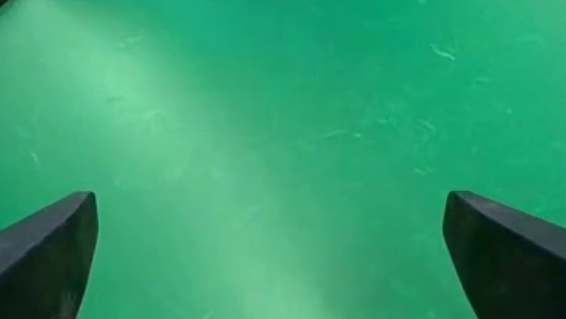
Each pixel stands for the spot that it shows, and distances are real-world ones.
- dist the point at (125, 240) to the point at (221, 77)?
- 16.2 cm
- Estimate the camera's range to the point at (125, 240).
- 41.8 cm
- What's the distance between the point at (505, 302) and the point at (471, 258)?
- 1.2 cm
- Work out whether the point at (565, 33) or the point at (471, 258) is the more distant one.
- the point at (565, 33)
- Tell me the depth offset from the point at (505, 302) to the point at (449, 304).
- 26.4 cm
